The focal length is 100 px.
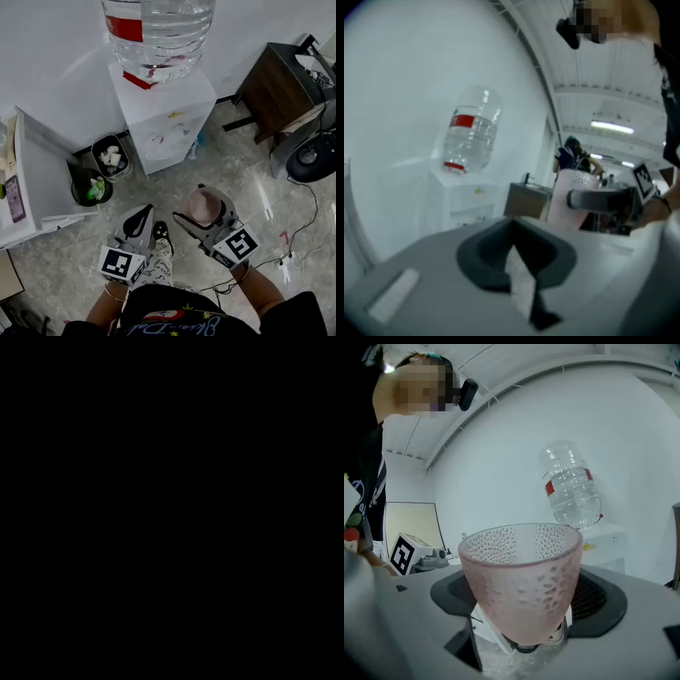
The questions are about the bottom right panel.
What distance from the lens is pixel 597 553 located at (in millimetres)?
269

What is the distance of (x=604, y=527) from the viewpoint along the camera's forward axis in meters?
0.310

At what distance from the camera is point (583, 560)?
0.294 meters

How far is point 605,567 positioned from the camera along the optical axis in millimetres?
253

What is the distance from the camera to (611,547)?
0.791 feet

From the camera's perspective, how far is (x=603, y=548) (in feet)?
0.844

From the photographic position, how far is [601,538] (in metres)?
0.265
